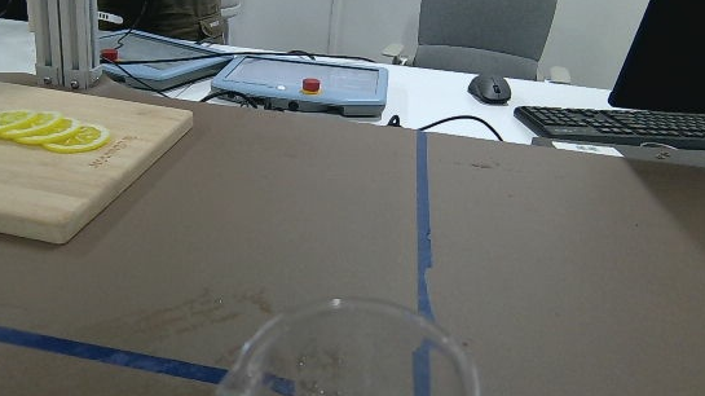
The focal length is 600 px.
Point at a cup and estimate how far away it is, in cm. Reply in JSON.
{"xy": [352, 378], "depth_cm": 24.0}
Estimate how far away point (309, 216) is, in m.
0.456
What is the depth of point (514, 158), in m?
0.600
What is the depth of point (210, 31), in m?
1.711
